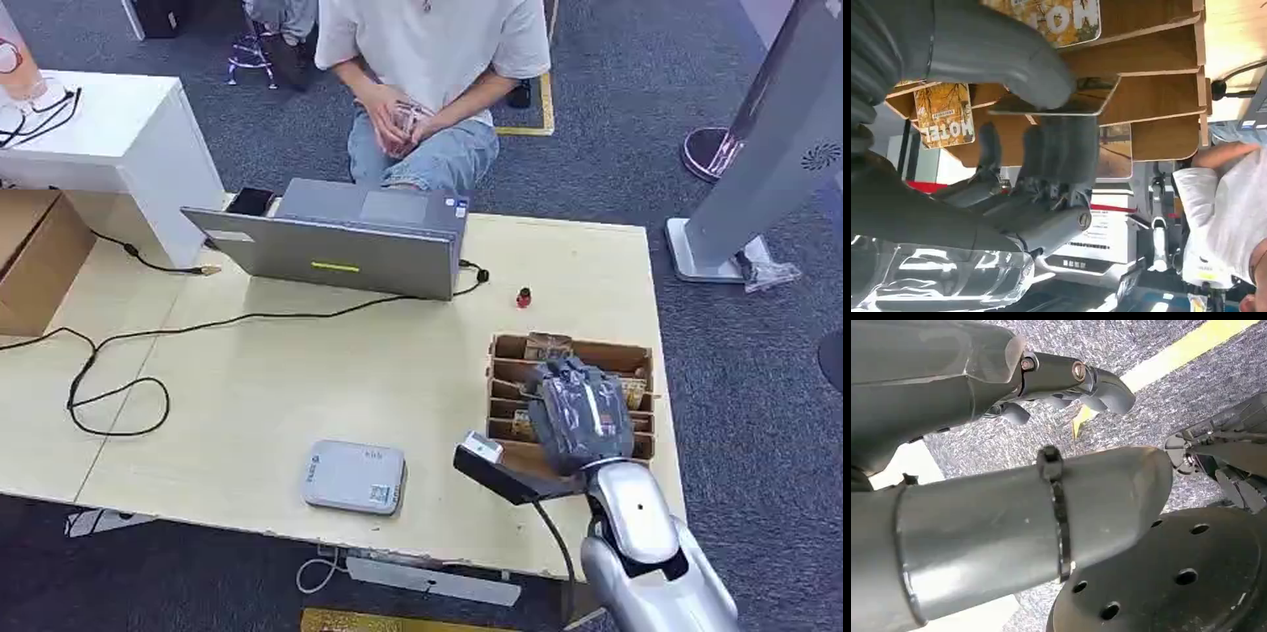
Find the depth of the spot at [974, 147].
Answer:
Roughly 23.6cm.
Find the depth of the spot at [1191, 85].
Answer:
Roughly 14.5cm.
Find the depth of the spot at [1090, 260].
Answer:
Roughly 585.3cm.
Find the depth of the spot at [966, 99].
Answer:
Roughly 18.1cm.
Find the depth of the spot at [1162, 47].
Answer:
Roughly 13.3cm.
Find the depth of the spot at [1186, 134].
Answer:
Roughly 16.8cm.
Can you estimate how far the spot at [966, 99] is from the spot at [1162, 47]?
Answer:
Roughly 12.0cm.
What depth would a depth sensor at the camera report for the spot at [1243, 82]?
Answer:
Roughly 35.3cm.
